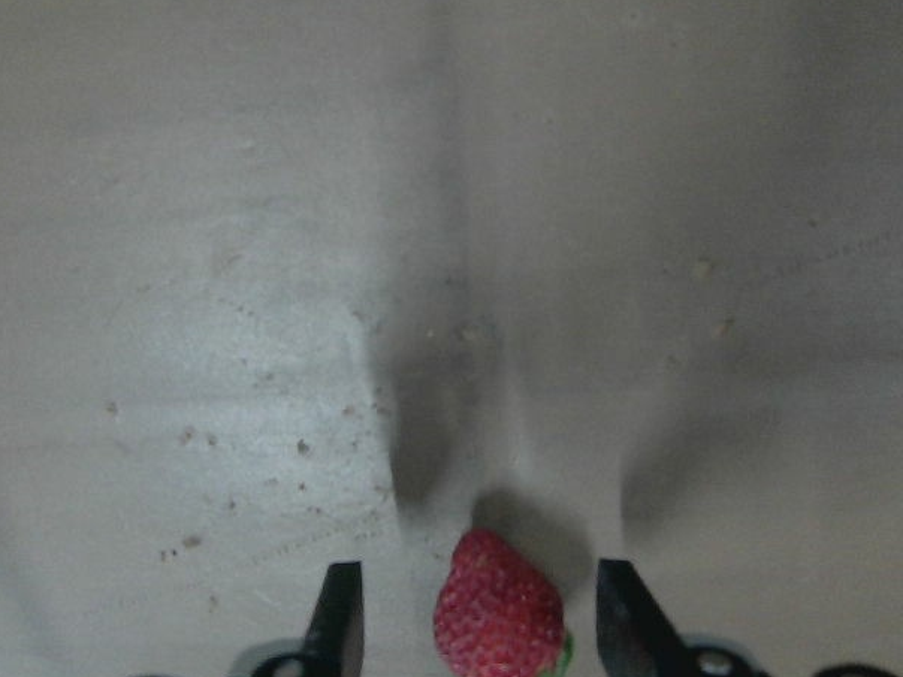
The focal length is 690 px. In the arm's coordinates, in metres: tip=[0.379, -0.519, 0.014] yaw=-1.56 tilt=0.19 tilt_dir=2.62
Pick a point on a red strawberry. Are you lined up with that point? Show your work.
Red strawberry: pixel (503, 640)
Going straight down, the gripper lands at: (480, 604)
Error right in the image ≈ 0.005 m
Error up in the image ≈ 0.001 m
Image right, in the arm's axes = (cos(yaw), sin(yaw)) = (cos(-1.56), sin(-1.56)) = (0.011, -1.000)
Image up, in the arm's axes = (-sin(yaw), cos(yaw)) = (1.000, 0.011)
Move = error right × image right + error up × image up = 0.005 × (0.011, -1.000) + 0.001 × (1.000, 0.011) = (0.001, -0.005) m
Goal = tip + move = (0.379, -0.519) + (0.001, -0.005) = (0.380, -0.524) m
Distance to move = √(0.001² + (-0.005)²) = 0.005 m
Lined up (within 0.02 m)? 0.005 < 0.02, so yes
